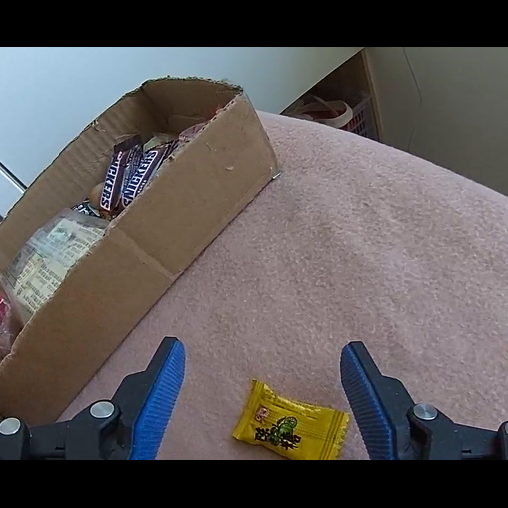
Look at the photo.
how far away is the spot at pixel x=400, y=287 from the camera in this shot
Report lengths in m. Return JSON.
{"answer_m": 0.14}
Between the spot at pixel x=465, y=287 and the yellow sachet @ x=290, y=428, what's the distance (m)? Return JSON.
{"answer_m": 0.10}
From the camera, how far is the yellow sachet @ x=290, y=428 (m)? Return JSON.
{"answer_m": 0.12}
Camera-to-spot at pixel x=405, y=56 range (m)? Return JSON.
{"answer_m": 0.48}
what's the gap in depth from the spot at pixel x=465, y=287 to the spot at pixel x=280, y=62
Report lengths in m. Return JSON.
{"answer_m": 0.32}
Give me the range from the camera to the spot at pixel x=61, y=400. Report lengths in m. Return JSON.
{"answer_m": 0.16}
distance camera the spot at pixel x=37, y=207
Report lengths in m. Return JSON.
{"answer_m": 0.25}
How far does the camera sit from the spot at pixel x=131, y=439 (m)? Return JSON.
{"answer_m": 0.07}
